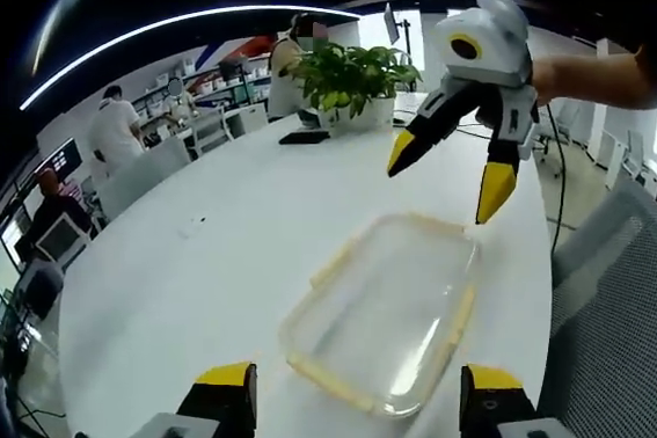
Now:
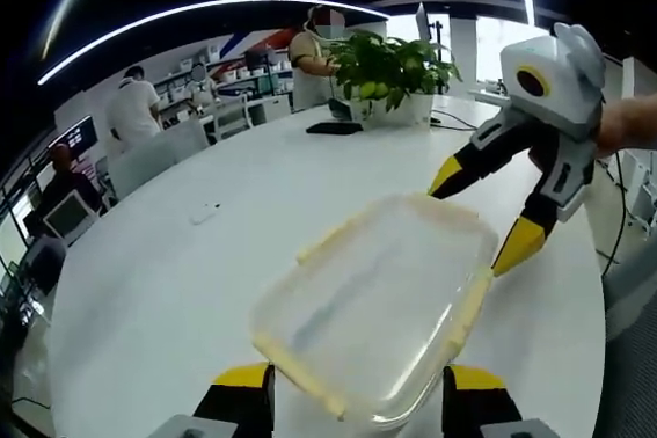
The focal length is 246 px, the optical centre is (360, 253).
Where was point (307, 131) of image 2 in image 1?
[280, 142]
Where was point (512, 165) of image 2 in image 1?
[469, 157]
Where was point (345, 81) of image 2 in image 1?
[312, 92]
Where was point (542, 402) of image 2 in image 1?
[476, 363]
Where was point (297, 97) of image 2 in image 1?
[272, 106]
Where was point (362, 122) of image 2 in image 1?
[329, 129]
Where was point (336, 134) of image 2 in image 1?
[307, 144]
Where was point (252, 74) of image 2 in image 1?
[227, 84]
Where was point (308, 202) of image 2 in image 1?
[278, 209]
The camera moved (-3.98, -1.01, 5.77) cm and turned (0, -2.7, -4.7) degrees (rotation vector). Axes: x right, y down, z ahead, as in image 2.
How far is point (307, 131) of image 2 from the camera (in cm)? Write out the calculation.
Same point in image 1: (280, 142)
Lens distortion: too large to triangulate
Estimated depth ≈ 68.4 cm
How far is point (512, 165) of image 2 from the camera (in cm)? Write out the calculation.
Same point in image 1: (469, 157)
Lens distortion: too large to triangulate
Estimated depth ≈ 45.8 cm
